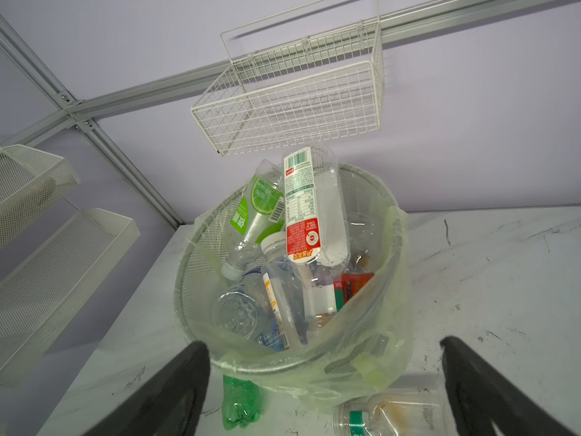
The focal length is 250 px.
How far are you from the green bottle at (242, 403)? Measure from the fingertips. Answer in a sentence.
Measured at the fingertips, my distance to the green bottle at (242, 403) is 399 mm.
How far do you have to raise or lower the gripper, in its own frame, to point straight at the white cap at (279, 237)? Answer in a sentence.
For the arm to point straight at the white cap at (279, 237), its up/down shift in gripper coordinates is 80 mm down.
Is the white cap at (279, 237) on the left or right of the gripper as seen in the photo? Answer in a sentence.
Horizontally, the white cap at (279, 237) is offset from the gripper to the left.
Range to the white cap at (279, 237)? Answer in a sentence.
Measured from the camera, the white cap at (279, 237) is 310 mm away.
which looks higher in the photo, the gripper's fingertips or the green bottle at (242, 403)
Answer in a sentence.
In the photo, the gripper's fingertips appear higher than the green bottle at (242, 403).
